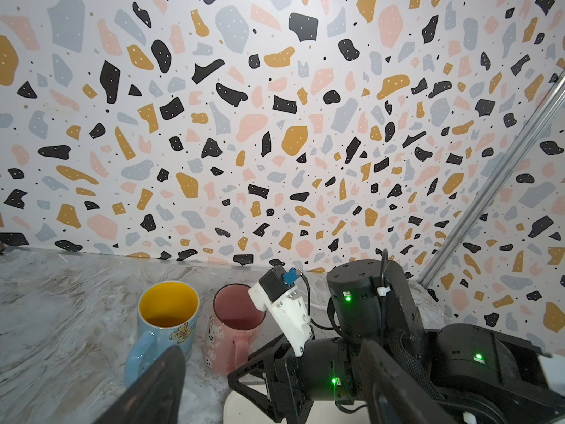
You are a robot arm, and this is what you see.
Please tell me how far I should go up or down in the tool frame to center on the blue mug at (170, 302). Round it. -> 20 centimeters down
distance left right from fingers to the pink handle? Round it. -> 4 centimeters left
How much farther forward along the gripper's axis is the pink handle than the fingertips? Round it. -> 17 centimeters
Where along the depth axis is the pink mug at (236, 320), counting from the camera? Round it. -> 43 centimeters
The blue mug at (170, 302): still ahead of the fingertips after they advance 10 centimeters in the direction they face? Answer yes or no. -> yes
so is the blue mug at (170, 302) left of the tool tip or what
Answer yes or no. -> yes
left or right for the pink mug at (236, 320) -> left
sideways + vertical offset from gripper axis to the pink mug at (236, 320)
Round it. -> 6 centimeters left, then 26 centimeters down
